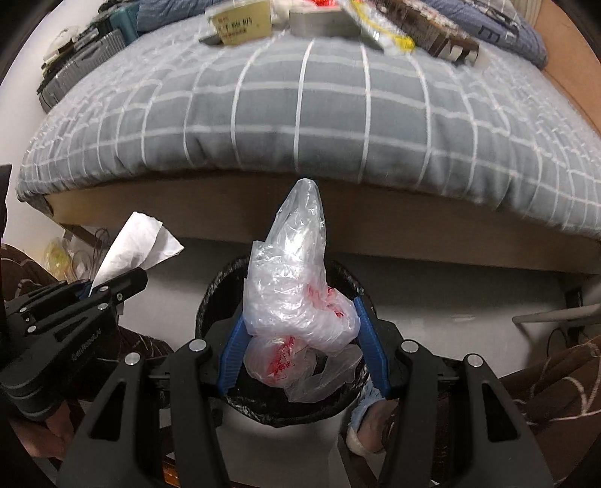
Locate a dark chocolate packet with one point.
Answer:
[435, 33]

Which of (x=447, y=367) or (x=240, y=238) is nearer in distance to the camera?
(x=447, y=367)

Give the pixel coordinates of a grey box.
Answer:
[322, 20]

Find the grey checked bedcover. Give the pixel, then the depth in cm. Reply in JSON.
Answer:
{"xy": [300, 109], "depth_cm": 14.6}

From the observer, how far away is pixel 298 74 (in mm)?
143

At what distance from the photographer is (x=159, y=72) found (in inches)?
6.73

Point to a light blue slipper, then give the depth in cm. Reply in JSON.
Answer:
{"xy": [358, 415], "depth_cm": 38.2}

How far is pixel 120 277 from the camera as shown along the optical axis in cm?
12.5

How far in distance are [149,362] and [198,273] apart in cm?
61.9

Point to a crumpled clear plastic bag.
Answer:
(296, 285)

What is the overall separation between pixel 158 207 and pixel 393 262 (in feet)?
1.90

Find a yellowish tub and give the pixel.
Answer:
(244,22)

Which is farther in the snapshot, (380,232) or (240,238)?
(240,238)

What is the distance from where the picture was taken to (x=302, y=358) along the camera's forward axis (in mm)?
101

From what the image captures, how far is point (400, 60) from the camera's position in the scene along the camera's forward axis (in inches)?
5.92

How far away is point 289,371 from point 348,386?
247 millimetres

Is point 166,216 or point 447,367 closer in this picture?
point 447,367

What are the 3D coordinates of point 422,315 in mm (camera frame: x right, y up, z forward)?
(320, -194, 557)

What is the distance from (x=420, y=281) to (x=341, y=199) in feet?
1.58

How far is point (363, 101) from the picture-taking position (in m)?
0.14

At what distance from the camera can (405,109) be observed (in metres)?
0.14

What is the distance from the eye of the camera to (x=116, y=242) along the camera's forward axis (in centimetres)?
13.4

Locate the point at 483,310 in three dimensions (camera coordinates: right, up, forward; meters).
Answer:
(0.553, -0.204, 0.543)
